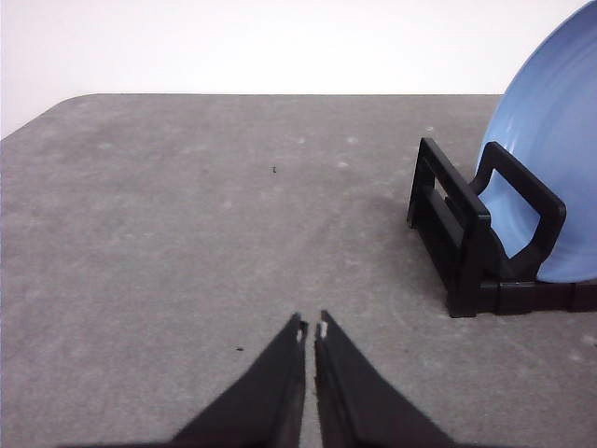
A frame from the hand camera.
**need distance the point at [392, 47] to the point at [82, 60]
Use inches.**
20

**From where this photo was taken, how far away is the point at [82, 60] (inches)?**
28

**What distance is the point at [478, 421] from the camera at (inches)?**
9

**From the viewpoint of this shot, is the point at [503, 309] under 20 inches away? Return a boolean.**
True

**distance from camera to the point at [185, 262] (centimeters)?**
35

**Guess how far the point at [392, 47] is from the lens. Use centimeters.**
69

